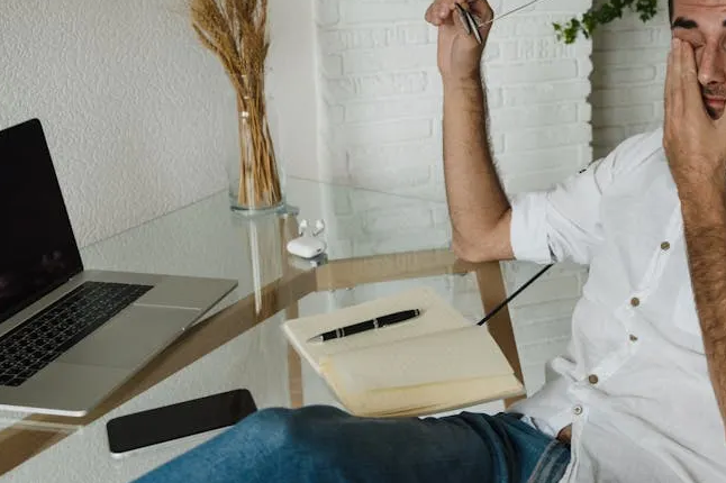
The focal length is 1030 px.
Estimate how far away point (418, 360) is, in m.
1.366
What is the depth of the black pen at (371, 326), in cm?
147.7
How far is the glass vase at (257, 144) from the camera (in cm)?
202.0
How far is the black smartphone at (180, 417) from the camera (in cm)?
126.4
